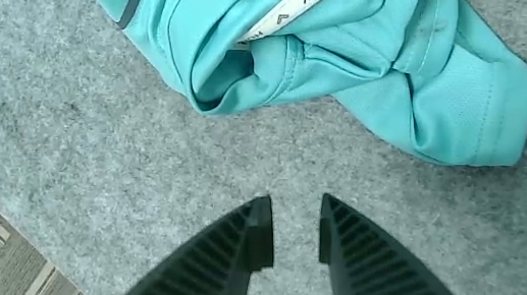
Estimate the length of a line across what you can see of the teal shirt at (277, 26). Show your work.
Actual span ~ 16.5 cm
Endpoints: (119, 26), (486, 26)
Span in pixels = 486 - 119 = 367 px
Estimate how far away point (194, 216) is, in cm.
23.7
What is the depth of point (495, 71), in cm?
18.5
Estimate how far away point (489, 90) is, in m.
0.18
